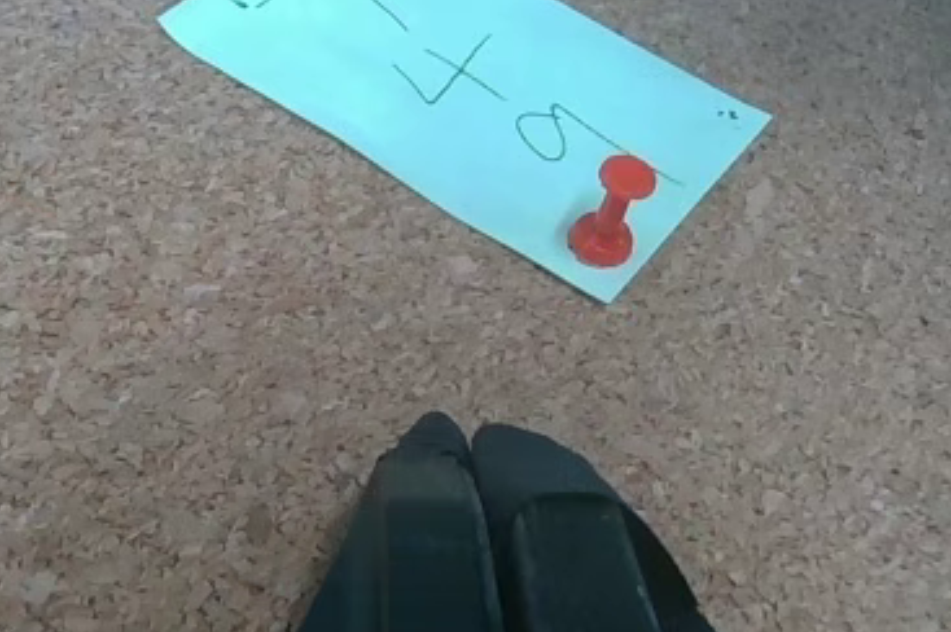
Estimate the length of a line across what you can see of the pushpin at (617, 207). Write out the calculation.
Physical size ≈ 1.4 cm
Edges: (590, 262), (642, 158)
Apparent size = sqrt((642 - 590)^2 + (262 - 158)^2) = 116 px
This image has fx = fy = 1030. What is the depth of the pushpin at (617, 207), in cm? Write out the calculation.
Distance = focal length * physical size / apparent size = 1030 * 1.4 / 116 = 12.4 cm
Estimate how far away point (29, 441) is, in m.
0.102
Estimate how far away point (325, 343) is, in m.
0.115
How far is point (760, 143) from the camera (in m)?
0.149
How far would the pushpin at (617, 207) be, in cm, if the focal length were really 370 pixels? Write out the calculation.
Distance = focal length * physical size / apparent size = 370 * 1.4 / 116 = 4.5 cm
